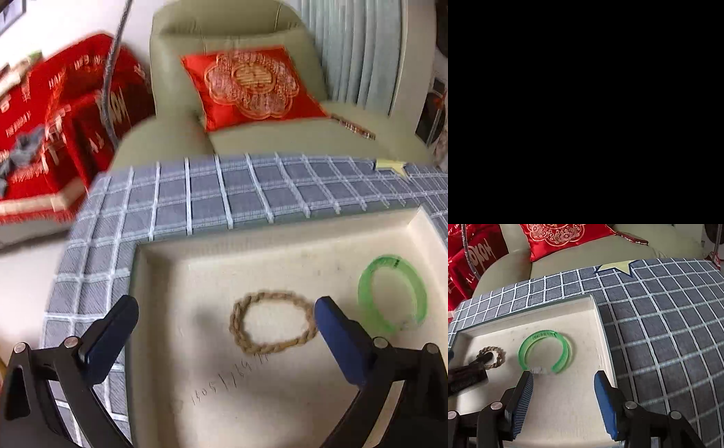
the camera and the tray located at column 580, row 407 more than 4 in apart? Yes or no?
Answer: yes
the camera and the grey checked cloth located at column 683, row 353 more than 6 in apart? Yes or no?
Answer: yes
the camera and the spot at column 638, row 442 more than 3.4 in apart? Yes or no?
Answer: no
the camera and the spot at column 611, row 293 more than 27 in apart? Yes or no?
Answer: no
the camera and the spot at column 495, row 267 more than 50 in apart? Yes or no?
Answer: no
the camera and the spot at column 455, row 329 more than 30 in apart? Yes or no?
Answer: no
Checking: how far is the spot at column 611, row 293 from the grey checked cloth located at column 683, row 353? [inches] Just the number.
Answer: 6.5
